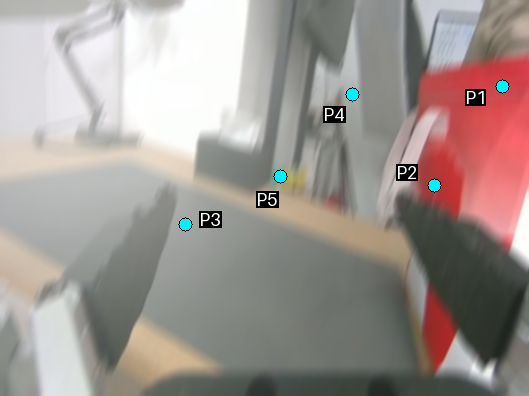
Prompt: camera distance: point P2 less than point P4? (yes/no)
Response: yes

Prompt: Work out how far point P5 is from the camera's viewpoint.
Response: ~121.4 cm

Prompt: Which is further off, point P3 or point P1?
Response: point P3

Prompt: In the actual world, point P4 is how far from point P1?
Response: ~287.4 cm

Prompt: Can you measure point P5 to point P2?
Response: ~89.6 cm

